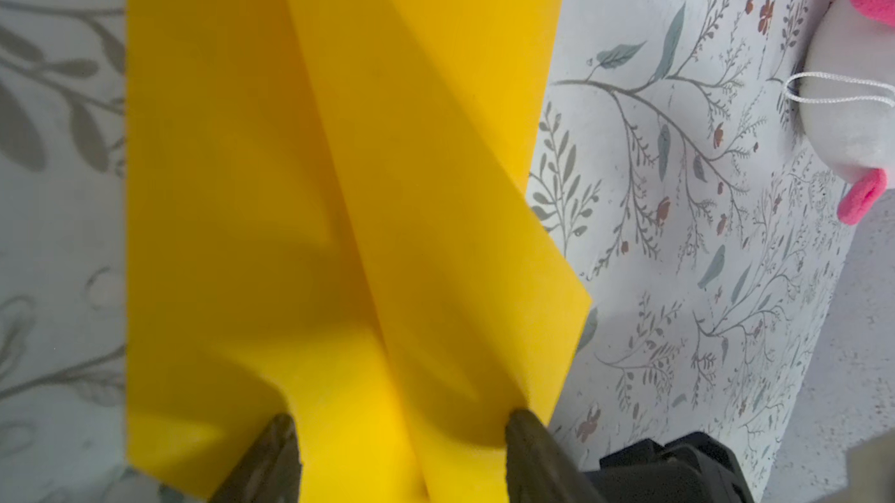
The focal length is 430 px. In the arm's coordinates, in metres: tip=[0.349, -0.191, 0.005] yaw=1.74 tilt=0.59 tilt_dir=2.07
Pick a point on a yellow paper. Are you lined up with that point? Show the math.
Yellow paper: pixel (359, 288)
Going straight down, the gripper lands at: (378, 407)
Error right in the image: about -0.003 m
Error up in the image: about 0.030 m
Image right, in the arm's axes = (cos(yaw), sin(yaw)) = (cos(1.74), sin(1.74)) = (-0.168, 0.986)
Image up, in the arm's axes = (-sin(yaw), cos(yaw)) = (-0.986, -0.168)
Move = error right * image right + error up * image up = -0.003 * (-0.168, 0.986) + 0.030 * (-0.986, -0.168) = (-0.029, -0.008) m
New position = tip + move = (0.349, -0.191) + (-0.029, -0.008) = (0.320, -0.199) m
Length of the move = sqrt((-0.029)^2 + (-0.008)^2) = 0.030 m
Lined up (within 0.02 m)? 0.030 >= 0.02, so no
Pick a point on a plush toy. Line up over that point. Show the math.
Plush toy: pixel (890, 108)
Going straight down, the gripper lands at: (378, 407)
Error right in the image: about 0.273 m
Error up in the image: about 0.052 m
Image right, in the arm's axes = (cos(yaw), sin(yaw)) = (cos(1.74), sin(1.74)) = (-0.168, 0.986)
Image up, in the arm's axes = (-sin(yaw), cos(yaw)) = (-0.986, -0.168)
Move = error right * image right + error up * image up = 0.273 * (-0.168, 0.986) + 0.052 * (-0.986, -0.168) = (-0.097, 0.260) m
New position = tip + move = (0.349, -0.191) + (-0.097, 0.260) = (0.252, 0.069) m
Length of the move = sqrt((-0.097)^2 + 0.260^2) = 0.278 m
Lined up before moving (within 0.02 m)? 0.278 >= 0.02, so no
